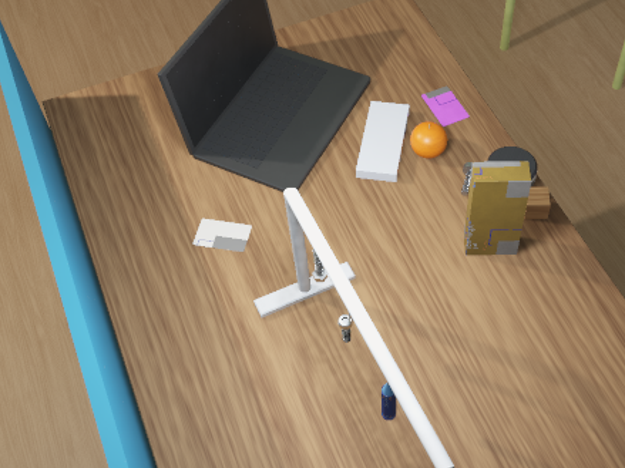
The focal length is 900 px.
Distance of the card near (x=444, y=105) from the lens?

5.3 ft.

Would you say the box near (x=383, y=141) is behind pixel (x=470, y=206), depth-wise, from the camera's view? (yes/no)

Yes.

Depth of the laptop near (x=255, y=93) minus depth of pixel (x=331, y=298)?

0.8 ft.

What is the depth value of pixel (x=548, y=212)?

4.7 ft.

Looking at this photo, what's the depth of pixel (x=486, y=242)?

4.6 ft.

I need the actual distance from the laptop near (x=255, y=93) to the box near (x=383, y=141), not the on-screen one.

0.9 ft.

